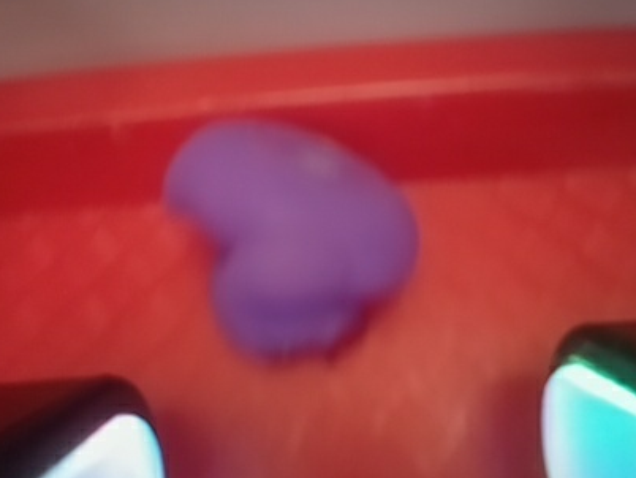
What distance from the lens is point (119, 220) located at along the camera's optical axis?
0.10m

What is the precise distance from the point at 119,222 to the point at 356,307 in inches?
1.80

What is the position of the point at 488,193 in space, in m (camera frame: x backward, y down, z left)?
(-0.093, -0.008, -0.031)

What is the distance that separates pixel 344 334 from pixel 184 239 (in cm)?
3.3

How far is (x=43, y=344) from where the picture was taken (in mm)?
90

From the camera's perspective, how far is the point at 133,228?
0.10m

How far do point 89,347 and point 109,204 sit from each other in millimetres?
26

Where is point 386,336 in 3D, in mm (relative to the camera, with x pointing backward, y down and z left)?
(-86, 16, -11)

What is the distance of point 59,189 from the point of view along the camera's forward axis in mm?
96

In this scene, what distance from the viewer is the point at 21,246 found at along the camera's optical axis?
0.316 ft

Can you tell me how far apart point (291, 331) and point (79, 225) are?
0.04 meters

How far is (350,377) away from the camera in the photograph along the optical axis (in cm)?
8.4

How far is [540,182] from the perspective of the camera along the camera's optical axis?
92mm

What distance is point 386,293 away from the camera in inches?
3.44

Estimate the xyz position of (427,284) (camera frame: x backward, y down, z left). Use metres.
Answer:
(-0.088, 0.008, -0.019)

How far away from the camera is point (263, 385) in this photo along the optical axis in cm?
8.5
